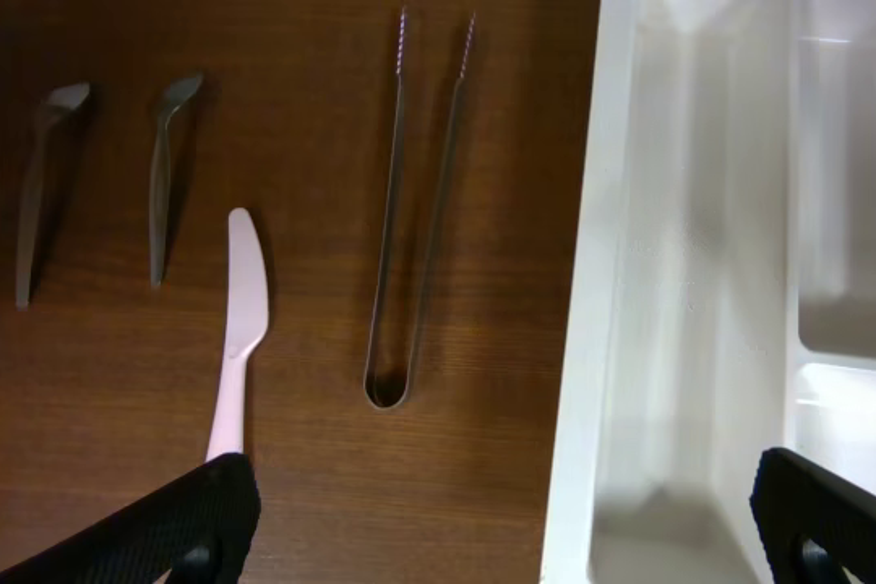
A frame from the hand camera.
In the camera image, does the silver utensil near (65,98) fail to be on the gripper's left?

No.

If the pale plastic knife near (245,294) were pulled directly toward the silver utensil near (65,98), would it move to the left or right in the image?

Left.

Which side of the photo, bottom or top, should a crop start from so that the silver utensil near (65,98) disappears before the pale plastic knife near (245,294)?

Top.

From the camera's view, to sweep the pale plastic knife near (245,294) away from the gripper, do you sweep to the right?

No.

